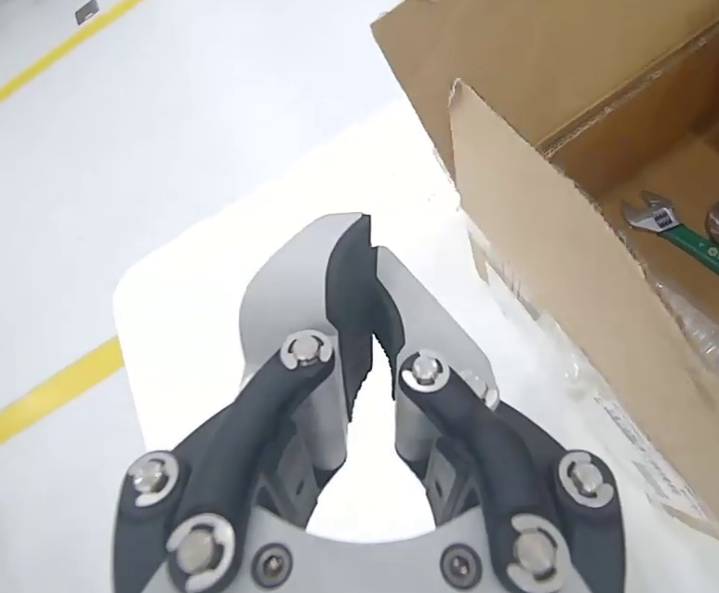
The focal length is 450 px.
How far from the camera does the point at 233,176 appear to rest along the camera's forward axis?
1364 millimetres

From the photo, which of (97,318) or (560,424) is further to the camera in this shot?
(97,318)

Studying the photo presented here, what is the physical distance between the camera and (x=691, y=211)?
381 mm

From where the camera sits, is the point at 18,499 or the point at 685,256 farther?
the point at 18,499

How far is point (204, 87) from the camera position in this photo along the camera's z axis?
1.506 metres

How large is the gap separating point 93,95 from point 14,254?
0.670m

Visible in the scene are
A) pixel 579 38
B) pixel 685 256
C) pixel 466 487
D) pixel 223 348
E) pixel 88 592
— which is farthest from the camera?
pixel 88 592

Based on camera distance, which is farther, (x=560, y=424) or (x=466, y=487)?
(x=560, y=424)

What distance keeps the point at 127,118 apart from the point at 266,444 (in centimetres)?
183.2

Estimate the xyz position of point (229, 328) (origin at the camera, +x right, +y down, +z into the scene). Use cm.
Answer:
(-14.2, 3.5, 49.4)

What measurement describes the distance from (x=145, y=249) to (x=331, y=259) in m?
1.447

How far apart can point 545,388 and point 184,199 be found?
1293 millimetres

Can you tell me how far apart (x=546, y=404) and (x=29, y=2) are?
2.902 meters

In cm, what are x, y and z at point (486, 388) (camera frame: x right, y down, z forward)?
(2.6, 1.8, 9.1)

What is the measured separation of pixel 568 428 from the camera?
376 mm

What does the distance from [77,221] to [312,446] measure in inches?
67.94

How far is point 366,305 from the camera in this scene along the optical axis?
0.395 ft

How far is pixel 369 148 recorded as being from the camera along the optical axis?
503 millimetres

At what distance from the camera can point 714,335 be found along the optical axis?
32.8 cm

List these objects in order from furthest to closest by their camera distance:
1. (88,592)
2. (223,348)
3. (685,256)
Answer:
1. (88,592)
2. (223,348)
3. (685,256)

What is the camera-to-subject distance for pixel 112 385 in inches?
51.06

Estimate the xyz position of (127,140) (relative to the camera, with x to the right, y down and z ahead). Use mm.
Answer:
(-826, -552, 1537)

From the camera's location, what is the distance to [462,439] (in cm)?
7.7
